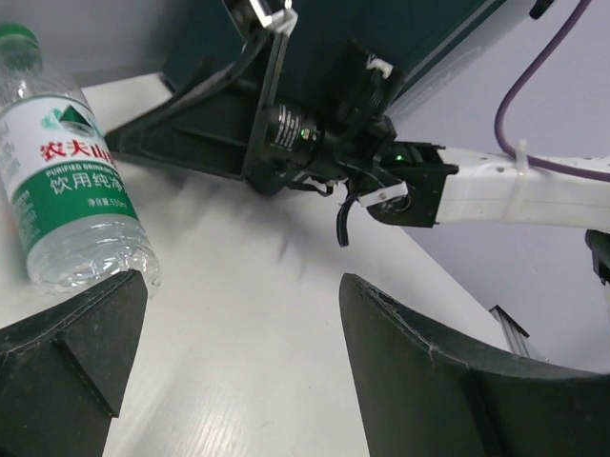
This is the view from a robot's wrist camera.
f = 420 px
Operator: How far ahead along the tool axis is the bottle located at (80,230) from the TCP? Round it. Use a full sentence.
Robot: Measured along the approach axis, the fingertips are short of the bottle located at (80,230) by 2 inches.
